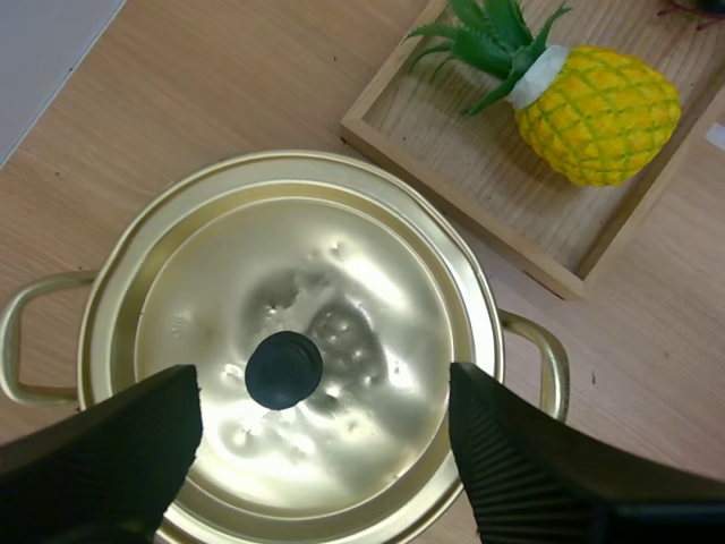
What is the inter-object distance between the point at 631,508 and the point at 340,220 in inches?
5.78

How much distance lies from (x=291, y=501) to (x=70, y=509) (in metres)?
0.125

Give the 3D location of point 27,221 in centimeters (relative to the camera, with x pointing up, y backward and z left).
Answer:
(2.8, -24.7, 19.4)

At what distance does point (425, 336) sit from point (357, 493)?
0.233ft

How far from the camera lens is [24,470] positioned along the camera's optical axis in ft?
0.201

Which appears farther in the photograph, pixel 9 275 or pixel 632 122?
pixel 9 275

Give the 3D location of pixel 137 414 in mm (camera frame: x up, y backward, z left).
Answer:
(-29, -90, 48)

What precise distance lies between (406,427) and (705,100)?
0.790 feet

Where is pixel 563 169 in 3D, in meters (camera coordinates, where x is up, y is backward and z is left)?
(0.051, -0.219, -0.096)

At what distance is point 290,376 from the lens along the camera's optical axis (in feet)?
0.490

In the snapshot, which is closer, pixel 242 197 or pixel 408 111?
pixel 242 197

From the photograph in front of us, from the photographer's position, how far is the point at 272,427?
17.4 centimetres

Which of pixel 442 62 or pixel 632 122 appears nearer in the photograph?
pixel 632 122

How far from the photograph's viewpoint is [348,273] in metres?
0.178

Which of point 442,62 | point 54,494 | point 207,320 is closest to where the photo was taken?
point 54,494

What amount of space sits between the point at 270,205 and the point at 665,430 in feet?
0.836

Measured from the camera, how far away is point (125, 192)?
0.249 metres

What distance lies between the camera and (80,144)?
0.817ft

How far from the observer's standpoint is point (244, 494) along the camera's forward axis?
0.180 metres

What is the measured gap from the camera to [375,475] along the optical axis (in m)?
0.181

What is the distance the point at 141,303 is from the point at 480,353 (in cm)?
13.8

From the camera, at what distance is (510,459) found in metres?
0.076

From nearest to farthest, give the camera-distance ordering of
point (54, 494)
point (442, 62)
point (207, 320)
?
point (54, 494), point (207, 320), point (442, 62)
